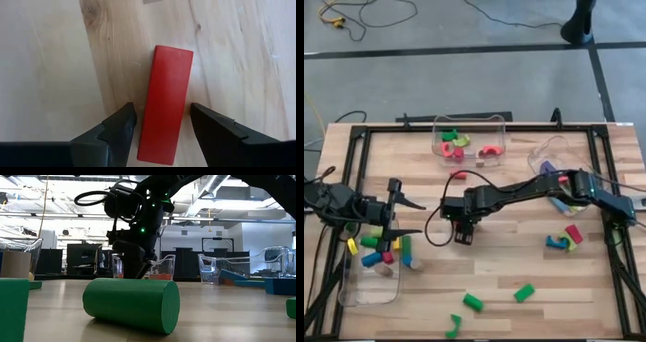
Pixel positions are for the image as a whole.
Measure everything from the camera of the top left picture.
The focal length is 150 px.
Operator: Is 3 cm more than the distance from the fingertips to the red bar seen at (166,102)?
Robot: yes
